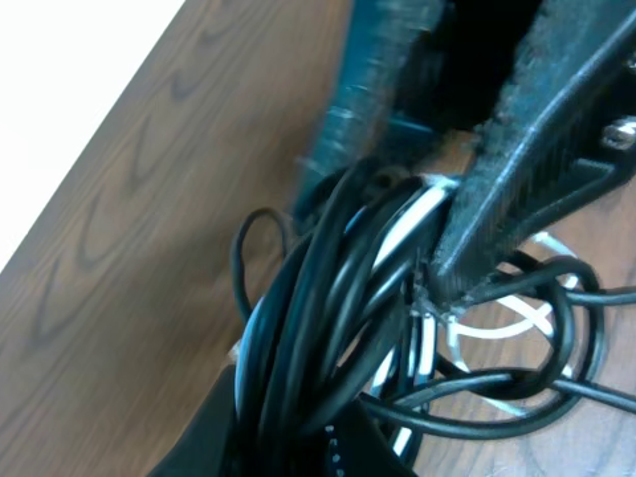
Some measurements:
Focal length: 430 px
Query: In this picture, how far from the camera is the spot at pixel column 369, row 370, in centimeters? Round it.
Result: 8
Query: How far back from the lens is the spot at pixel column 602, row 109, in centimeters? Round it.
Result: 10
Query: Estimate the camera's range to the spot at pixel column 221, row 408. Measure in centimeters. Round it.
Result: 7
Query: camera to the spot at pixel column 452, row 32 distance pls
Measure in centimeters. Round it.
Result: 12
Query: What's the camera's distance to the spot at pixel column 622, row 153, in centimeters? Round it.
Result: 11
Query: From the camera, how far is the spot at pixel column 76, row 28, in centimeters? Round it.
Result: 48
